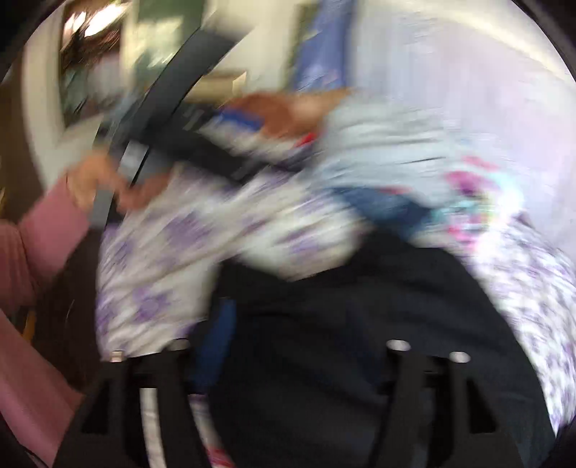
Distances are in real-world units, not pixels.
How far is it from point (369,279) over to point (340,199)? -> 6.5in.
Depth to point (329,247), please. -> 11.7in.
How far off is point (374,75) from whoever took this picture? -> 27.9in.
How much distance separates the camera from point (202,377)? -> 2.6in.
